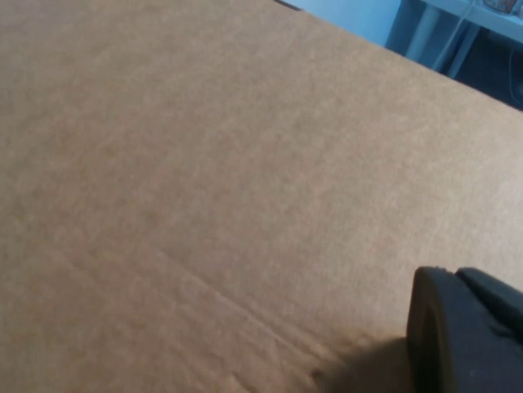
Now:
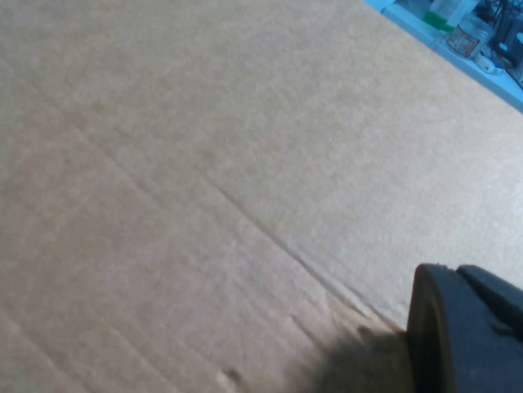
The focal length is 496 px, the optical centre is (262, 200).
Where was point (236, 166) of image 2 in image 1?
[181, 222]
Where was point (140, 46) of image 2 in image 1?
[85, 120]
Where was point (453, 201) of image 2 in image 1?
[427, 211]
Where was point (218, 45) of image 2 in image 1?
[166, 100]
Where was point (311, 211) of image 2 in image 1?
[262, 254]
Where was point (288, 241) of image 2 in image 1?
[234, 291]
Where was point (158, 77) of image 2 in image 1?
[101, 147]
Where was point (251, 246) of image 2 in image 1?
[193, 303]
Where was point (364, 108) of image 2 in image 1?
[325, 131]
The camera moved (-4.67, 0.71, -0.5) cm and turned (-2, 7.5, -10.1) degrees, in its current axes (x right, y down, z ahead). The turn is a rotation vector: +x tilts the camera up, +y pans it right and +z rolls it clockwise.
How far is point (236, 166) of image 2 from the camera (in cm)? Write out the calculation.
Same point in image 1: (181, 222)
Lens distortion: small
With the camera's turn undone = (181, 222) rotated by (2, -7.5, 10.1) degrees = (112, 184)
Shift in x = 112 − 236 = -124 px
Pixels from centre = 112 − 262 = -150 px
Depth = (focal length × move right − pixels from centre × move ahead) ÷ shift = (496 × (-4.67) − (-150) × (-0.5)) ÷ (-124) = (-2316.32 − 75) ÷ (-124) = -2391.32 ÷ (-124) = 19.3 cm
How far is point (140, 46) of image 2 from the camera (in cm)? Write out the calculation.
Same point in image 1: (85, 120)
Lens distortion: small
With the camera's turn undone = (85, 120) rotated by (2, -7.5, 10.1) degrees = (26, 59)
Shift in x = 26 − 140 = -114 px
Pixels from centre = 26 − 262 = -236 px
Depth = (focal length × move right − pixels from centre × move ahead) ÷ shift = (496 × (-4.67) − (-236) × (-0.5)) ÷ (-114) = (-2316.32 − 118) ÷ (-114) = -2434.32 ÷ (-114) = 21.4 cm
